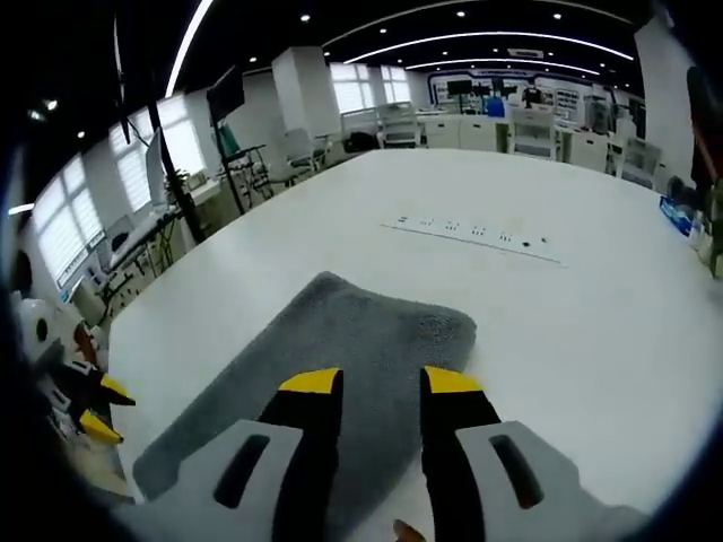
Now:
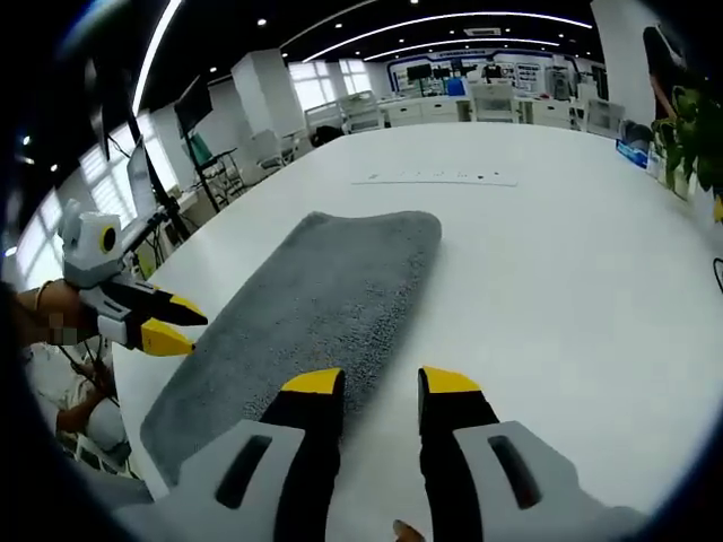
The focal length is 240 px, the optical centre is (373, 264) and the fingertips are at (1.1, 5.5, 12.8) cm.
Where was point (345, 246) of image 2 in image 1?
[355, 336]
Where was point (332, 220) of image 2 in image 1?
[348, 289]
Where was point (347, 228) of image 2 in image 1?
[363, 308]
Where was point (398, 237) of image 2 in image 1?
[423, 339]
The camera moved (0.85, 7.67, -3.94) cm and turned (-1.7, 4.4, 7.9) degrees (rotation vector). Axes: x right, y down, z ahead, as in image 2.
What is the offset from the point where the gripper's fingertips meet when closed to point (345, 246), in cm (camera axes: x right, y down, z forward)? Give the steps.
Match in image 1: (355, 336)
Lens distortion: small
Corrected for the turn = (355, 336) rotated by (1.7, -4.4, -7.9) degrees = (346, 332)
Shift in y = 332 - 246 = 86 px
Pixels from centre = 332 - 264 = 68 px
Depth = (focal length * move down - pixels from centre * move ahead) / shift = (240 * 7.67 - 68 * (-3.94)) / 86 = (1840.8 - (-267.92)) / 86 = 2108.72 / 86 = 24.5 cm
Right of the camera = (x - centre x) * depth / focal length = (345 - 373) * 24.5 / 240 = -2.9 cm
Down from the camera = (y - centre y) * depth / focal length = (246 - 264) * 24.5 / 240 = -1.8 cm
From the fingertips = (right, down, depth) - fingertips = (-2.9, -1.8, 24.5) - (1.1, 5.5, 12.8) = (-4.0, -7.3, 11.7) cm
Between the fingers? no
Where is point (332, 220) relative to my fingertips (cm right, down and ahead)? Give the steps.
Match in image 1: (348, 289)
Lens distortion: small
Corrected for the turn = (348, 289) rotated by (1.7, -4.4, -7.9) degrees = (333, 287)
Shift in y = 287 - 220 = 67 px
Pixels from centre = 287 - 264 = 23 px
Depth = (focal length * move down - pixels from centre * move ahead) / shift = (240 * 7.67 - 23 * (-3.94)) / 67 = (1840.8 - (-90.62)) / 67 = 1931.42 / 67 = 28.8 cm
Right of the camera = (x - centre x) * depth / focal length = (332 - 373) * 28.8 / 240 = -4.9 cm
Down from the camera = (y - centre y) * depth / focal length = (220 - 264) * 28.8 / 240 = -5.3 cm
From the fingertips = (right, down, depth) - fingertips = (-4.9, -5.3, 28.8) - (1.1, 5.5, 12.8) = (-6.0, -10.8, 16.0) cm
Between the fingers? no
